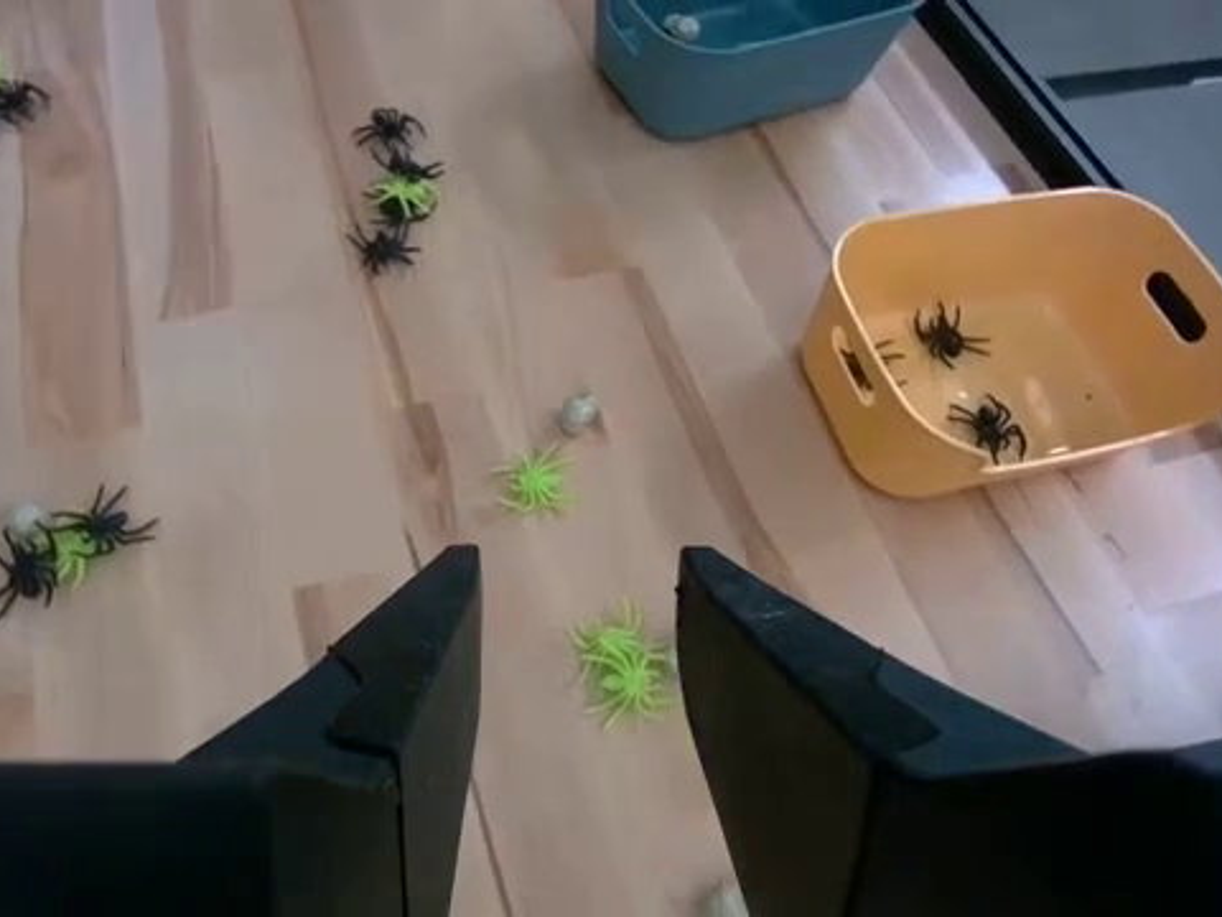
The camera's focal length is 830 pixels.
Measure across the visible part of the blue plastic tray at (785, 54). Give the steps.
True size: about 13.5 cm
Edges: (602, 70), (869, 70)
Apparent size = 869 - 602 = 267 px
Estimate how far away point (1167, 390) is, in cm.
33.3
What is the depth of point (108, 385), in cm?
32.5
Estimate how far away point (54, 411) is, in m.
0.317
